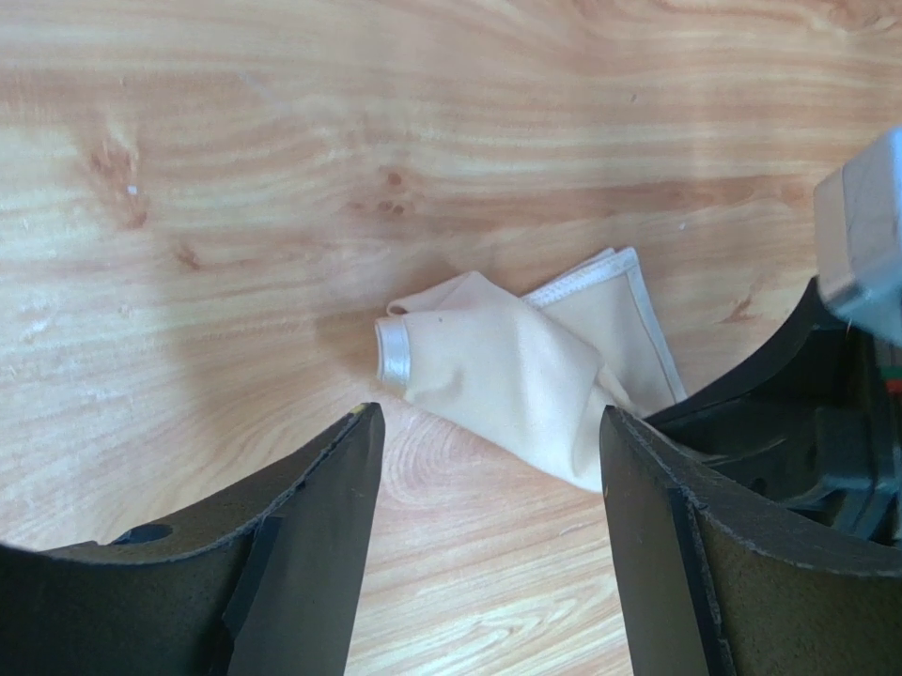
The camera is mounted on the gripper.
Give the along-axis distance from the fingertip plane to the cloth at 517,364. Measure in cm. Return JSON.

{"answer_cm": 5.7}

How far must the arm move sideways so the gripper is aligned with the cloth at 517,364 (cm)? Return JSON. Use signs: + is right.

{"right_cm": 0.9}

